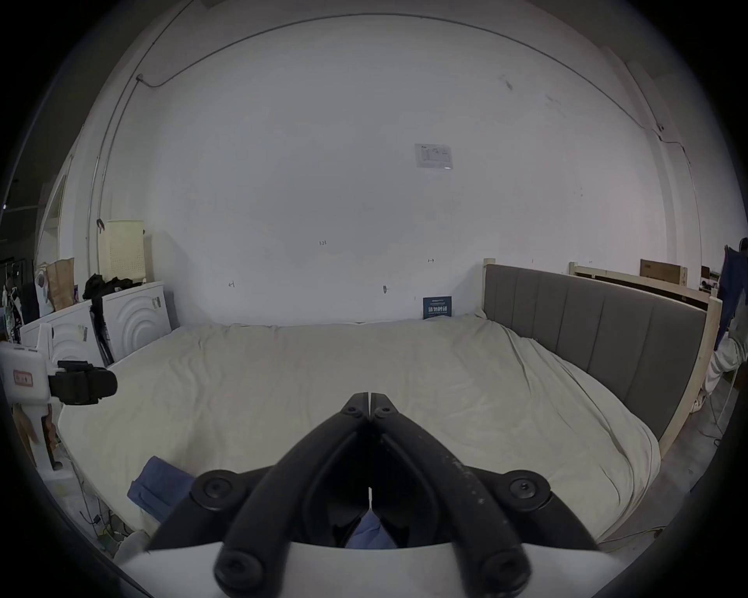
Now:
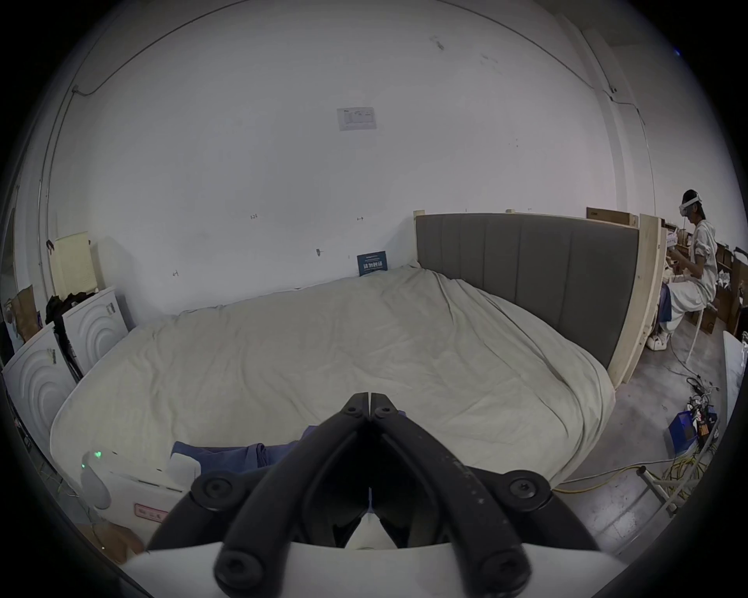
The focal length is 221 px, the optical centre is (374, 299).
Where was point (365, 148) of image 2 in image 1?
[441, 188]
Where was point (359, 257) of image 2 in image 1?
[425, 299]
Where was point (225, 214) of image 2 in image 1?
[293, 235]
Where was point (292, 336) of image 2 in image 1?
[361, 381]
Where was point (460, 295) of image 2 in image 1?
[534, 358]
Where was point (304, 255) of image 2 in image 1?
[369, 290]
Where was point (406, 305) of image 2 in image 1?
[480, 362]
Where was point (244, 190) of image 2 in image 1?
[315, 214]
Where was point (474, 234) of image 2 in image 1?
[553, 295]
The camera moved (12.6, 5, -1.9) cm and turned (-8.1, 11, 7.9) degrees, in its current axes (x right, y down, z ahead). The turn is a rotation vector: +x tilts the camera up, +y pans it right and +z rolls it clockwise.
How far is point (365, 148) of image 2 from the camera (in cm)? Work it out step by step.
In image 1: (441, 188)
Lens distortion: too large to triangulate
Estimated depth ≈ 110.4 cm
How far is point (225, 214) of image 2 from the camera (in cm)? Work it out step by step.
In image 1: (293, 235)
Lens distortion: too large to triangulate
Estimated depth ≈ 103.6 cm
